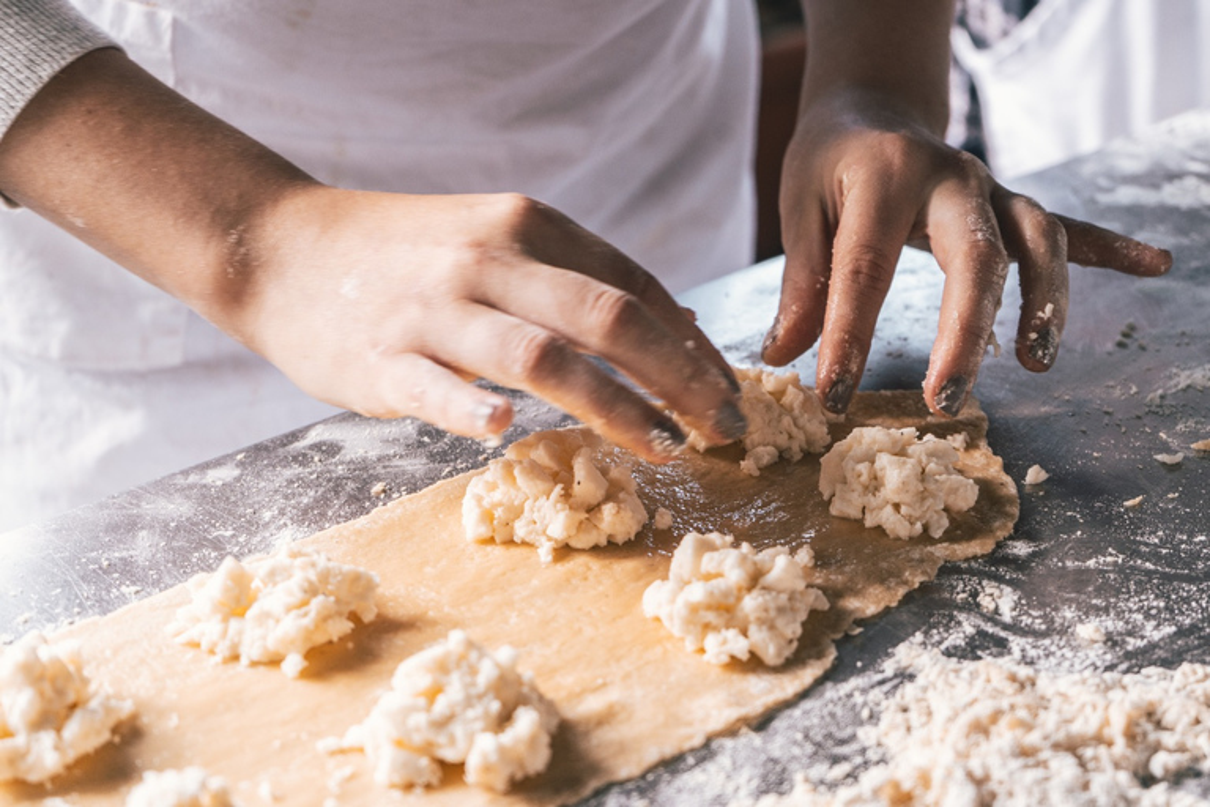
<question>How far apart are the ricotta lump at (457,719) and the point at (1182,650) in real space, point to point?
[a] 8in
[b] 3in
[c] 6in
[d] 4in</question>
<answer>a</answer>
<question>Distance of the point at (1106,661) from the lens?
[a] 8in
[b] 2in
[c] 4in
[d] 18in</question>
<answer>d</answer>
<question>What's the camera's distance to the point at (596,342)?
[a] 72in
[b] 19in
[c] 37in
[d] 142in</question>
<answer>b</answer>
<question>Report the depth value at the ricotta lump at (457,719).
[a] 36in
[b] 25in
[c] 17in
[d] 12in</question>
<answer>c</answer>
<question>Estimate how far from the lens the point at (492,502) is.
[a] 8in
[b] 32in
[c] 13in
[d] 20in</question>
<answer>d</answer>
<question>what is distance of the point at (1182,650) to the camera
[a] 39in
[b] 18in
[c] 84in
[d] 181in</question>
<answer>b</answer>
